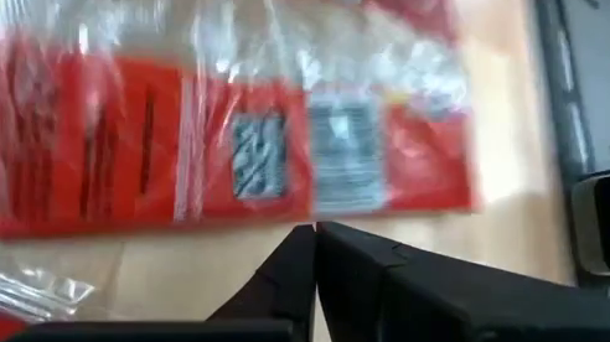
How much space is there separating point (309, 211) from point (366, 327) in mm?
75

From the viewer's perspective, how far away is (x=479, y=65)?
0.19m

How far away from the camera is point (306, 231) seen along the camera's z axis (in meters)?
0.10

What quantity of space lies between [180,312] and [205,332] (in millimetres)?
94

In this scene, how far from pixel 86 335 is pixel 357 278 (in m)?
0.05

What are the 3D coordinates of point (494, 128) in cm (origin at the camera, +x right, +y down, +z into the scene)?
(8.3, -1.9, 18.3)

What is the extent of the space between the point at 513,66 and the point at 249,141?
0.479ft

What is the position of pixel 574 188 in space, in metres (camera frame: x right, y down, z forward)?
(0.126, 0.008, 0.197)

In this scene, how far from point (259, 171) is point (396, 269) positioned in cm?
7.2

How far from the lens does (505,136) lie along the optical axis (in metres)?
0.18

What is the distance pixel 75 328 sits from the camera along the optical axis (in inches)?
1.37

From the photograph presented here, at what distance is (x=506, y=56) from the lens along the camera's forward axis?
0.660ft

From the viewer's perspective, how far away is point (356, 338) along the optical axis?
0.204ft

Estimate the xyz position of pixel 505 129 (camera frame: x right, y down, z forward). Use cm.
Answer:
(9.0, -1.9, 18.6)

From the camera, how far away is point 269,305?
0.06 metres

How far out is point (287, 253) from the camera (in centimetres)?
8.2

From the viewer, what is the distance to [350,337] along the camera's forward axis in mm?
66

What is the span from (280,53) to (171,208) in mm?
66
